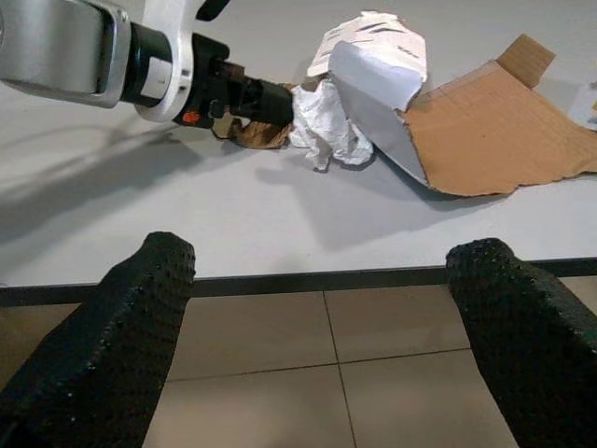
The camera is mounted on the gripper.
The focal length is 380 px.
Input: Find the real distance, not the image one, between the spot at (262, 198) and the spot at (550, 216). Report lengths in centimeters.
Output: approximately 17.4 centimeters
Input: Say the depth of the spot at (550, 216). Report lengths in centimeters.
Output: approximately 22.5 centimeters
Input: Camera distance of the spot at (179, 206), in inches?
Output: approximately 9.3 inches
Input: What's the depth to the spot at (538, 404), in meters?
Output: approximately 0.067 meters
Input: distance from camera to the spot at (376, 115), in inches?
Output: approximately 8.2 inches
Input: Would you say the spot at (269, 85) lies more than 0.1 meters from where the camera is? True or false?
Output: true
